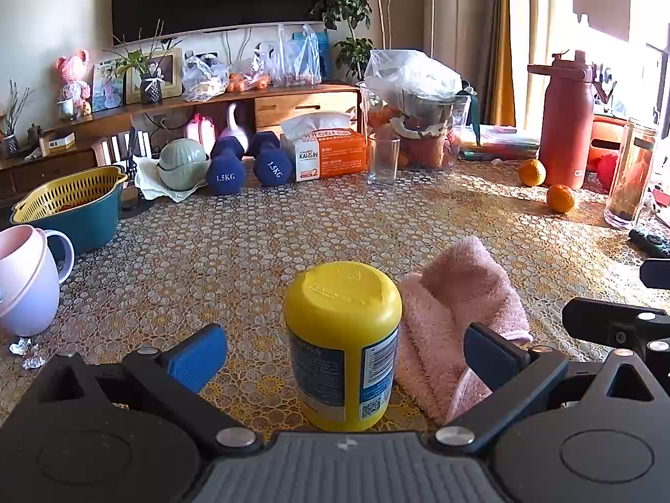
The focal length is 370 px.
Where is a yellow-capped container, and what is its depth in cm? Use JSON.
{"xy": [342, 309], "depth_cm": 17.3}
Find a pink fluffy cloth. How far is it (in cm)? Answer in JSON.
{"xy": [464, 286], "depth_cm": 28.5}
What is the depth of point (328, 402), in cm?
18.9
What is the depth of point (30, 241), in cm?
26.0
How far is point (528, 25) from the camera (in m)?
1.400
